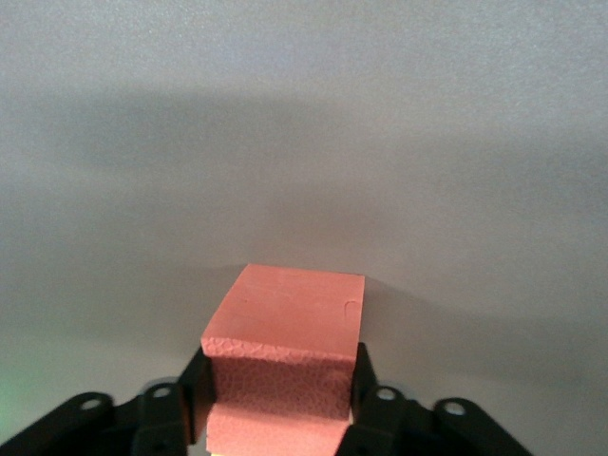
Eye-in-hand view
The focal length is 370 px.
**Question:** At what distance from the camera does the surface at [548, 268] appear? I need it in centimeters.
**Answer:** Approx. 16.2 cm

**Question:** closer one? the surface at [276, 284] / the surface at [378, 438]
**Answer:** The surface at [378, 438]

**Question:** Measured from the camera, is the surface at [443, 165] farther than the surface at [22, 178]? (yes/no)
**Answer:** No

